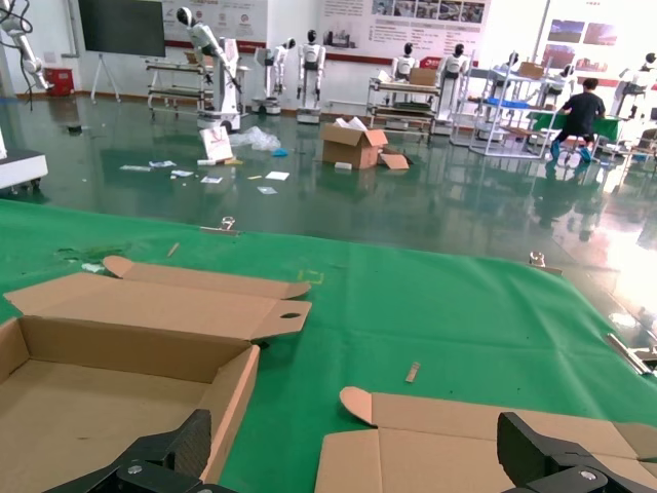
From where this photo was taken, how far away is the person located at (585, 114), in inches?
170.5 inches
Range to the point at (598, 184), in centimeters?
419.0 centimeters
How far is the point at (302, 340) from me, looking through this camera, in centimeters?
47.8 centimeters
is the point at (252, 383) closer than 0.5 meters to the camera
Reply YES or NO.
YES
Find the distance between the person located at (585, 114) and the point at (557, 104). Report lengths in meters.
0.376 meters
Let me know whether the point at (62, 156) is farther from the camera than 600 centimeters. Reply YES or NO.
NO
